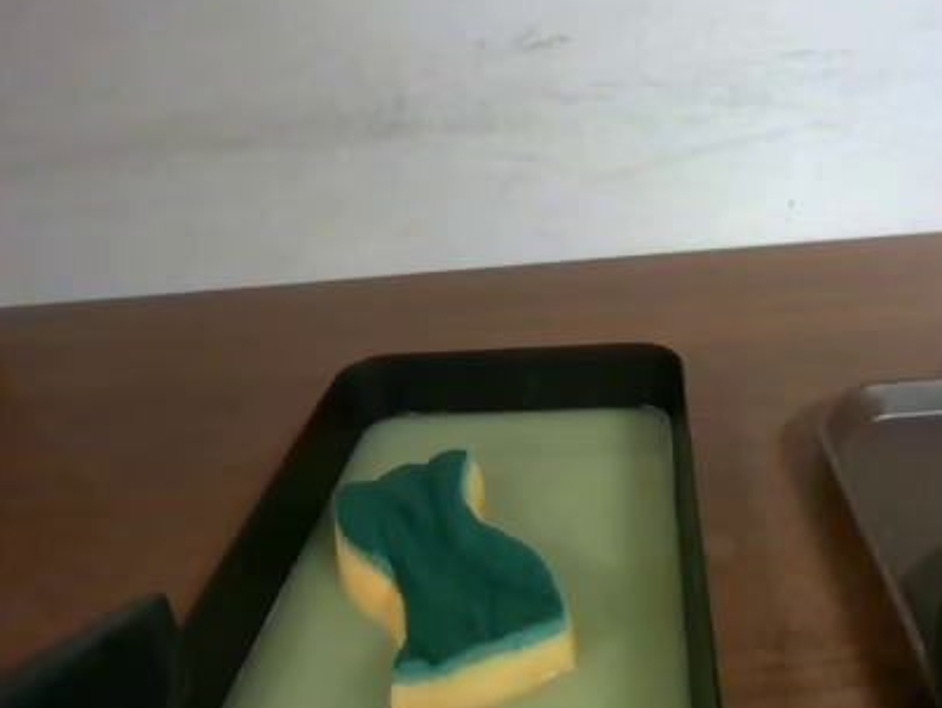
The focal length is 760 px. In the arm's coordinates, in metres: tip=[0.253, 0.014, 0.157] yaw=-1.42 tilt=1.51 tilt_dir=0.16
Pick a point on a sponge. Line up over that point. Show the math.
Sponge: at (444, 577)
Going straight down, the gripper lands: below the image
Gap right in the image ≈ -0.056 m
Gap up in the image ≈ 0.141 m
Image right, in the arm's axes = (cos(yaw), sin(yaw)) = (cos(-1.42), sin(-1.42)) = (0.150, -0.989)
Image up, in the arm's axes = (-sin(yaw), cos(yaw)) = (0.989, 0.150)
Move = gap right × image right + gap up × image up = -0.056 × (0.150, -0.989) + 0.141 × (0.989, 0.150) = (0.131, 0.077) m
Target = tip + move = (0.253, 0.014) + (0.131, 0.077) = (0.384, 0.091) m
Distance to move = √(0.131² + 0.077²) = 0.152 m
Lined up already (within 0.02 m)? 0.152 ≥ 0.02, so no
